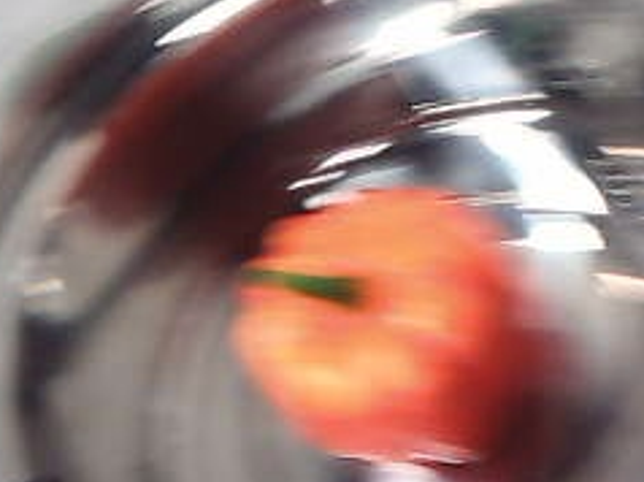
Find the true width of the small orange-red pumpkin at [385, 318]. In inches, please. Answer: About 3.3 inches
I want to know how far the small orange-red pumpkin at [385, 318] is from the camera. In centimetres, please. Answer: About 31.5 centimetres
